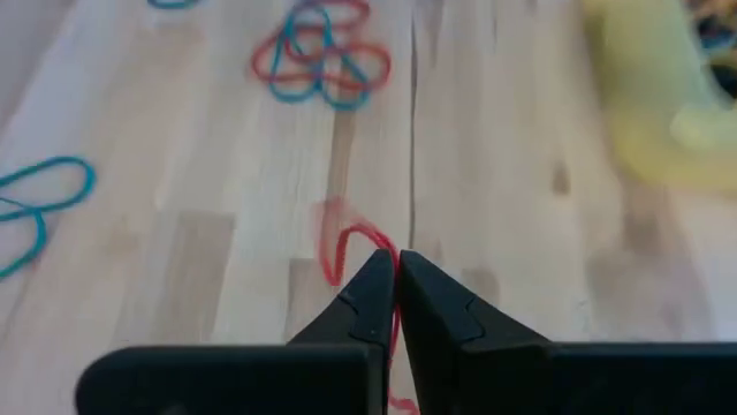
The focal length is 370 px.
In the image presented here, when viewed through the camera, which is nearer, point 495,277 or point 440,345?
point 440,345

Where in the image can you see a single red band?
(341,248)

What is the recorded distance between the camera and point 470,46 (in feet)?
0.801

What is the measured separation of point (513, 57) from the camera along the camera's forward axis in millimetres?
242

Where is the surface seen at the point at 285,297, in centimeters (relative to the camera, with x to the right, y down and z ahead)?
(-3.8, 4.3, 17.7)

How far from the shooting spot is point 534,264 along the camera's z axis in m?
0.189

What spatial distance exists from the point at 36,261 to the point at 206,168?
8.9 cm

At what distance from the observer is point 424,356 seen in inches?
3.11

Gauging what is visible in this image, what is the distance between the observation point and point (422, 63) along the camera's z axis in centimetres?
23.7

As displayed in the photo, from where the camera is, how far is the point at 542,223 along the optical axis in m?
0.198

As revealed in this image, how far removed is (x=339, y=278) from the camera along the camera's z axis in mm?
182

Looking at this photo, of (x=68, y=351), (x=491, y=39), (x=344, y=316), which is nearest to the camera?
(x=344, y=316)

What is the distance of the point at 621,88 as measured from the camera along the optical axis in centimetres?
20.9

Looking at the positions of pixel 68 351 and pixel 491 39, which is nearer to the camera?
pixel 68 351

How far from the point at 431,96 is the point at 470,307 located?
0.179 meters

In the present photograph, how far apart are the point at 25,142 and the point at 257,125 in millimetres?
125

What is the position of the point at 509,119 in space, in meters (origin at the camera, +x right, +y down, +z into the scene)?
(0.086, -0.051, 0.223)

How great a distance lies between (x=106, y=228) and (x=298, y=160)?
10.2 centimetres
